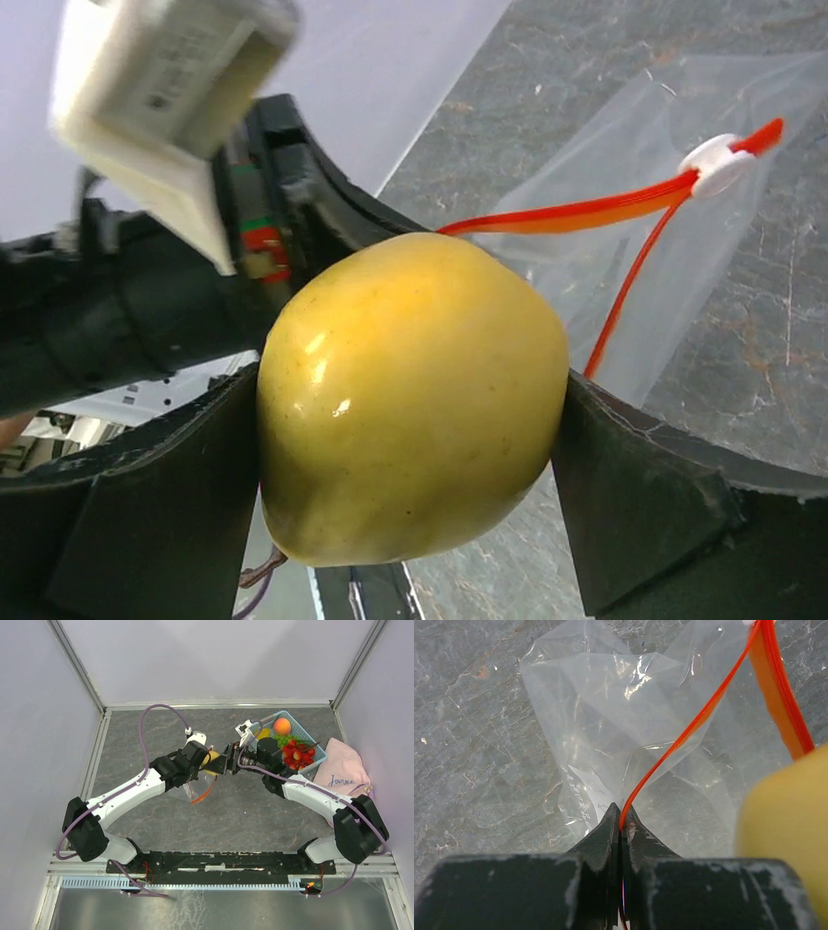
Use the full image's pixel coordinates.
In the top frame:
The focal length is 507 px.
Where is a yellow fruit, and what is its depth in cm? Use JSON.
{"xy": [414, 388], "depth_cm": 10.3}
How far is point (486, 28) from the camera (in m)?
0.601
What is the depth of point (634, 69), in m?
0.410
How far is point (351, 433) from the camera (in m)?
0.103
